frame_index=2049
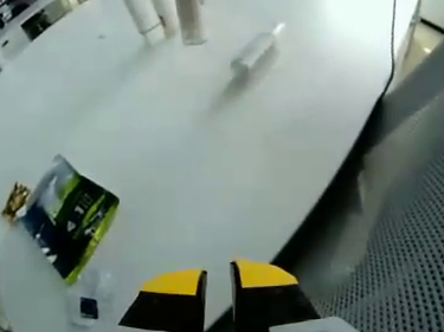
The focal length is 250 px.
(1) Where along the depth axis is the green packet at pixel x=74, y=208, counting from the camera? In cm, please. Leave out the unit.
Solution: 25.6
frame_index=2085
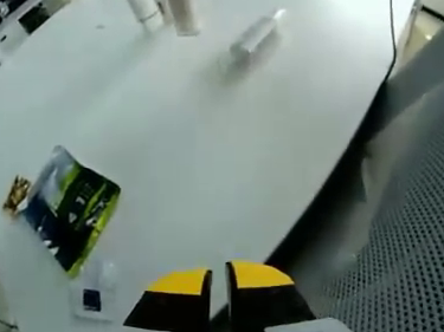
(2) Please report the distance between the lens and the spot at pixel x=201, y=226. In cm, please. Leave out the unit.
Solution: 21.7
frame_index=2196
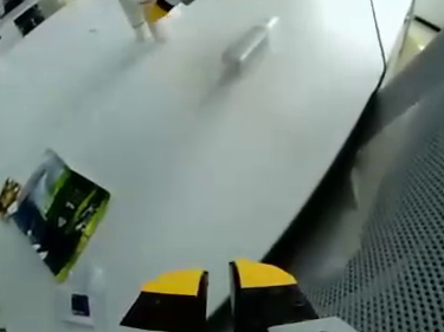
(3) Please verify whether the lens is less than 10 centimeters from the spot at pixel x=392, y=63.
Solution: No
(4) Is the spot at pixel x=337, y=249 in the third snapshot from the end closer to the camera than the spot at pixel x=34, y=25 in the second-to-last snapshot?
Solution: Yes
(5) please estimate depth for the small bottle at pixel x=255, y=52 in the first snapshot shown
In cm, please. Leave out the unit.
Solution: 29.2
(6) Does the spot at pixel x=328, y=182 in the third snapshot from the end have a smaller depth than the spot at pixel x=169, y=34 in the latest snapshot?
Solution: Yes
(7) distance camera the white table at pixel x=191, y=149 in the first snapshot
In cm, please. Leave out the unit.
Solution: 26.9
